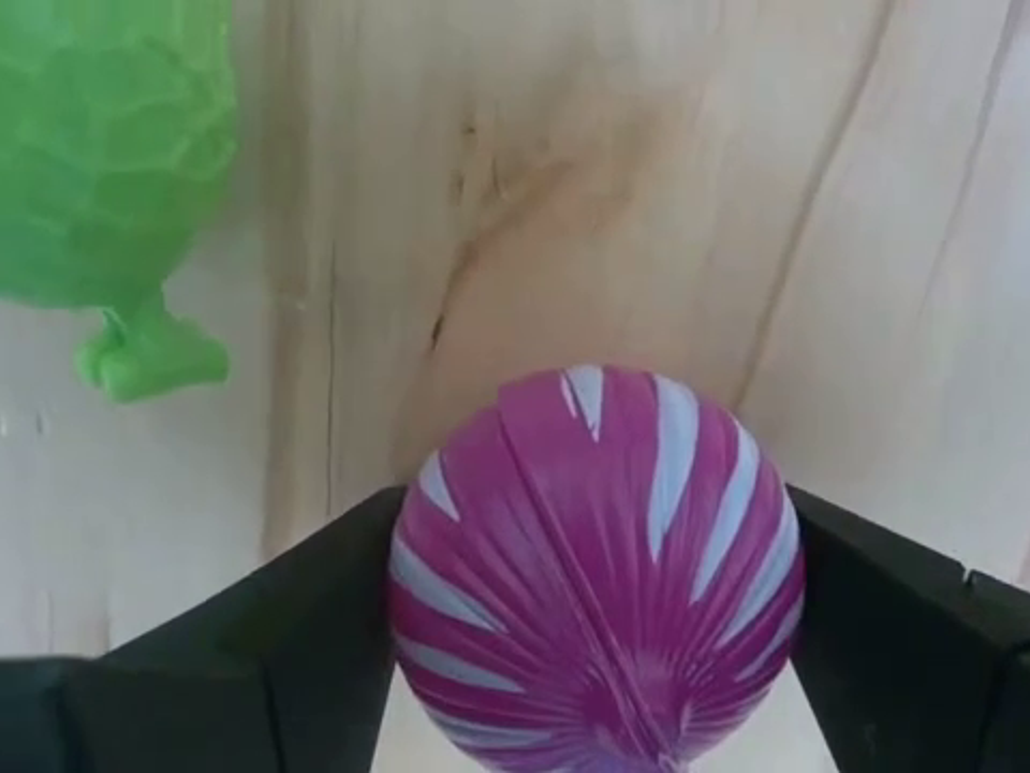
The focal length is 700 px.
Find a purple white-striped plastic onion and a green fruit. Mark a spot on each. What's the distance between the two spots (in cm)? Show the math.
Purple white-striped plastic onion: at (597, 582), depth ≈ 7.2 cm
Green fruit: at (31, 114), depth ≈ 5.5 cm
Gap in the image plane ≈ 6.3 cm
Depth gap = 7.2 - 5.5 = 1.7 cm
Distance = √(gap in the image plane² + depth gap²) = √(6.3² + 1.7²) = 6.5 cm
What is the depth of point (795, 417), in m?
0.112
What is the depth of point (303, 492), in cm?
10.9
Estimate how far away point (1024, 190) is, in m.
0.105
